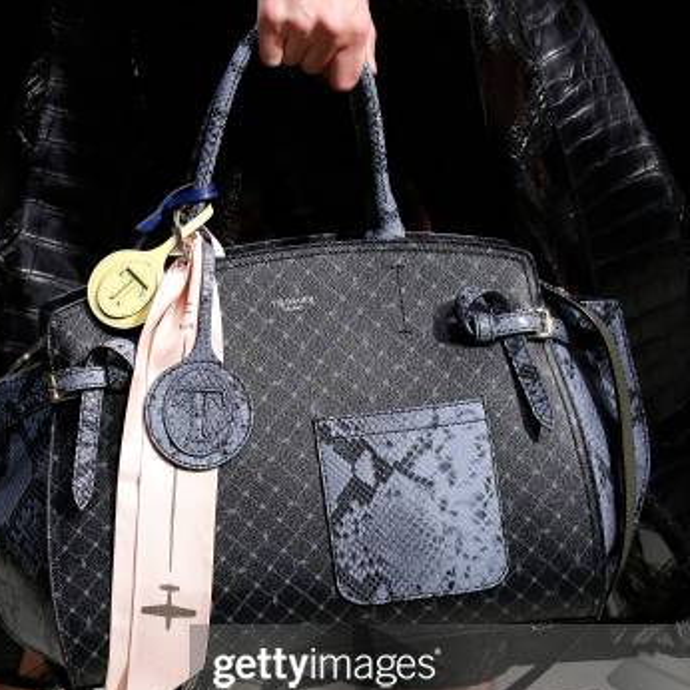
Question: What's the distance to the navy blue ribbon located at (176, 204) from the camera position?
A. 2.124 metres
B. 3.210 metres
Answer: A.

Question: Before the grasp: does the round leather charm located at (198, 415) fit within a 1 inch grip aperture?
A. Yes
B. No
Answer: B.

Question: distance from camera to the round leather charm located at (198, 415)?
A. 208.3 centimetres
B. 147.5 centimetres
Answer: A.

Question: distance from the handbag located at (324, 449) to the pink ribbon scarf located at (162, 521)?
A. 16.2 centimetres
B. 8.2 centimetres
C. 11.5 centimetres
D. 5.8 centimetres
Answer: C.

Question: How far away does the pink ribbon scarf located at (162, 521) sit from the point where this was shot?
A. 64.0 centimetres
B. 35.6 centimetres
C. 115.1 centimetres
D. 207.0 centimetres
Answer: D.

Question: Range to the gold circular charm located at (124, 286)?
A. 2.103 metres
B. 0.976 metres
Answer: A.

